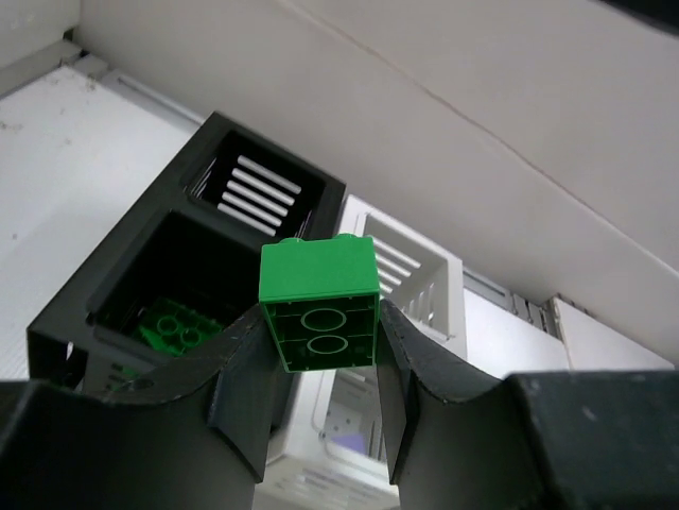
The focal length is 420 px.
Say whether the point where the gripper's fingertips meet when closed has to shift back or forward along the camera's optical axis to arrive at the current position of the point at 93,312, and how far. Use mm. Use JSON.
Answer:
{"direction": "forward", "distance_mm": 19}

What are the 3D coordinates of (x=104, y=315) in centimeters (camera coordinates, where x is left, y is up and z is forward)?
(10.4, -2.4, 18.0)

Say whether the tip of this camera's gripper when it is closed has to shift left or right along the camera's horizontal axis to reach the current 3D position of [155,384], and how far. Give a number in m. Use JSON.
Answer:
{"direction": "left", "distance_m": 0.028}

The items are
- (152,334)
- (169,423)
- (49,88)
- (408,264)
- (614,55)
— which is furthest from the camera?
(614,55)

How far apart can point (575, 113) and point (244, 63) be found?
0.382 meters

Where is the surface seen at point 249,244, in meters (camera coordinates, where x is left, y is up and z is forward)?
(0.051, 0.009, 0.230)

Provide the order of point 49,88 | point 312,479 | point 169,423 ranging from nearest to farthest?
1. point 169,423
2. point 312,479
3. point 49,88

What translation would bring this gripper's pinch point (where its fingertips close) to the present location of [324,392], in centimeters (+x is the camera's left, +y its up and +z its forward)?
(0.3, -4.7, 5.0)

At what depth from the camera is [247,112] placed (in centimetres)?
51.8

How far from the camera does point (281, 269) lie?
112 millimetres

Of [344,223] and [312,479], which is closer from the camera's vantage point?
[312,479]

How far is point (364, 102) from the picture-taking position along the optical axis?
0.490 metres

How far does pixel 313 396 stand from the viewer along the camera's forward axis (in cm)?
19.5

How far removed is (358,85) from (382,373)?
0.435m

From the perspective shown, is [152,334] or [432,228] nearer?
[152,334]

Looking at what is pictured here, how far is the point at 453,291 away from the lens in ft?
0.986

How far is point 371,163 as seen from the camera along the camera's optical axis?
0.542 metres

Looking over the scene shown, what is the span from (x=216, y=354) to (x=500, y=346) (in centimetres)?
48.0

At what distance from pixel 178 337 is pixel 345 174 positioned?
35.3 centimetres

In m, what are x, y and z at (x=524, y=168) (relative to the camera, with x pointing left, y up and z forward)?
(-0.228, 0.115, 0.517)

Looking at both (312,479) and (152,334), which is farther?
(152,334)

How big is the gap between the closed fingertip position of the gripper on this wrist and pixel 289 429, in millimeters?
69

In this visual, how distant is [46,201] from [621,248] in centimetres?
67.3

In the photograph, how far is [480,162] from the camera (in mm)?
520

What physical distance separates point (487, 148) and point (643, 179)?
19.7 centimetres

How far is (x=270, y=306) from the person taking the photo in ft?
0.366

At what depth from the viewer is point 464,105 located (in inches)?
18.79
